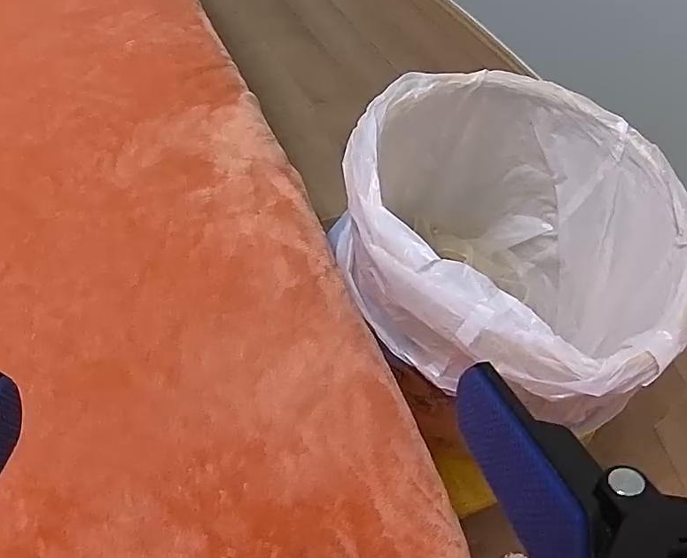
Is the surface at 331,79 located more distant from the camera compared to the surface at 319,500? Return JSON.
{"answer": true}
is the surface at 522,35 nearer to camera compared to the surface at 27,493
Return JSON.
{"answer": false}
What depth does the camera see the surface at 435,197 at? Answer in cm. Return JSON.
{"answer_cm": 46.2}
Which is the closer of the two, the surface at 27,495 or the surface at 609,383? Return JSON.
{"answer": "surface at 27,495"}
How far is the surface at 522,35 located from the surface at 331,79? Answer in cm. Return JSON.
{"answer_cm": 46.9}
